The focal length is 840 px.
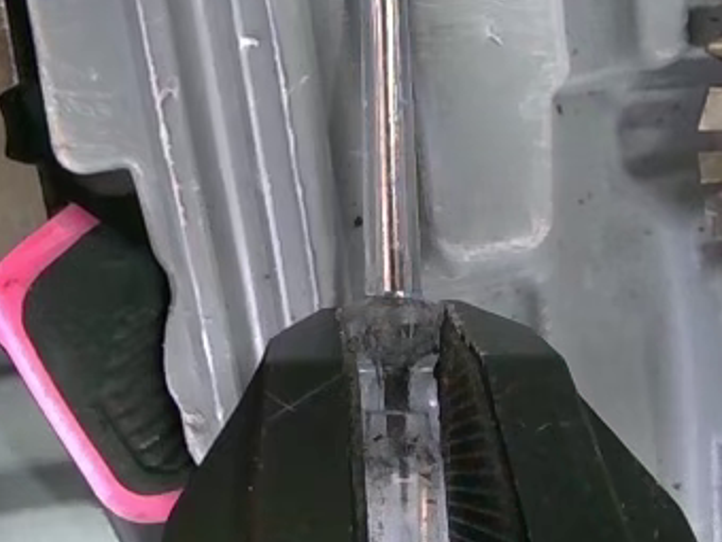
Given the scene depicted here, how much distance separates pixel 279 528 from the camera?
2.49 inches

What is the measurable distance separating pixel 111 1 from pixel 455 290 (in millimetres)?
60

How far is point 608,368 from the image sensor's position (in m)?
0.127

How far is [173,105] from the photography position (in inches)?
4.05

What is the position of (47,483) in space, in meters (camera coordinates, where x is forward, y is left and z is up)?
(0.118, 0.045, -0.031)

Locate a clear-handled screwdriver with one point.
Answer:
(381, 79)

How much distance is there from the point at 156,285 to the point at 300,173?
0.081 ft

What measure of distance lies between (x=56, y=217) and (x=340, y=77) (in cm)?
4.1

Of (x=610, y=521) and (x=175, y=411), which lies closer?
(x=610, y=521)

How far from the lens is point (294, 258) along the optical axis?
107 millimetres

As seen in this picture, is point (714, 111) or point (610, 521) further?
point (714, 111)

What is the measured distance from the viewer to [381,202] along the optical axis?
4.11 inches

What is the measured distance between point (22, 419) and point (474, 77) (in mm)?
78

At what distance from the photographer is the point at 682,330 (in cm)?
12.6

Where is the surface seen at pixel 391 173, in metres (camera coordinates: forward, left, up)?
(0.104, -0.004, 0.012)

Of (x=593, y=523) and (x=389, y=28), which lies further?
(x=389, y=28)

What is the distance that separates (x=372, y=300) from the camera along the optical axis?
9.9cm

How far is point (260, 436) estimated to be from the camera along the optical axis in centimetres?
7.2
